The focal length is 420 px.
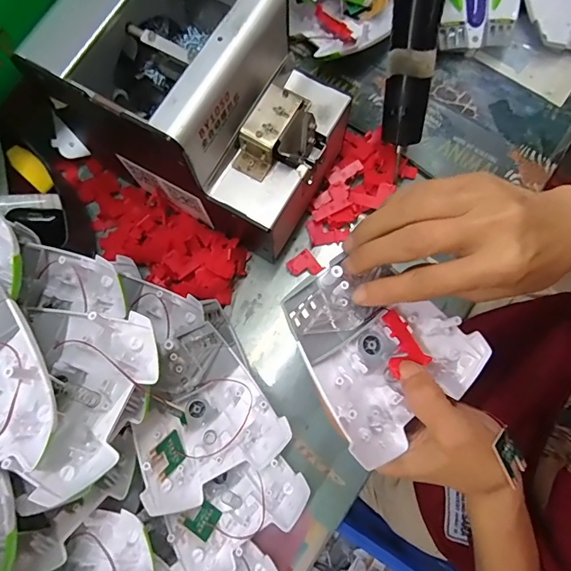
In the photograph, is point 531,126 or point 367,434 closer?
point 367,434

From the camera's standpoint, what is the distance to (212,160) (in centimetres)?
29.5

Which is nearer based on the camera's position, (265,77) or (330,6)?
(265,77)

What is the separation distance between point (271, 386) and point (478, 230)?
0.209 metres

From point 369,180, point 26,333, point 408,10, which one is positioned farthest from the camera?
point 369,180

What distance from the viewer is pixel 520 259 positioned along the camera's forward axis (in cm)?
20.0

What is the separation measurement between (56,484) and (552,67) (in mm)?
525

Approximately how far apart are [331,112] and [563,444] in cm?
29.3

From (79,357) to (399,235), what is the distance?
204mm

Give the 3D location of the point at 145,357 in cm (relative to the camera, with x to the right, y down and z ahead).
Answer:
(-8.2, 4.2, 25.0)

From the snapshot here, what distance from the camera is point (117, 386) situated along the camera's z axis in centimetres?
24.4

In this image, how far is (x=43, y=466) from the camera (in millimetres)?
224

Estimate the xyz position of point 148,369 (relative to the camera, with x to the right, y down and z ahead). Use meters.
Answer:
(-0.080, 0.049, 0.249)

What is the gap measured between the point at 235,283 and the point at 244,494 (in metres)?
0.167

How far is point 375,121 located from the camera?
15.66 inches

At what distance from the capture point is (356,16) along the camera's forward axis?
40.0 cm

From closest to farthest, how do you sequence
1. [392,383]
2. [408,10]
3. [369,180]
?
1. [392,383]
2. [408,10]
3. [369,180]

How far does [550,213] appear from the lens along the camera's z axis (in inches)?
8.94

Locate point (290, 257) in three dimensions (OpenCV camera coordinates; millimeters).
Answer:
(5, -25, 375)

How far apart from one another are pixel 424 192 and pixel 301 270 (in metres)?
0.155

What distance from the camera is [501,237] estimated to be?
20.0 cm

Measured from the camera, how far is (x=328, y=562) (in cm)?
73.3

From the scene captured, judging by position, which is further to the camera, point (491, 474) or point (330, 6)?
point (330, 6)
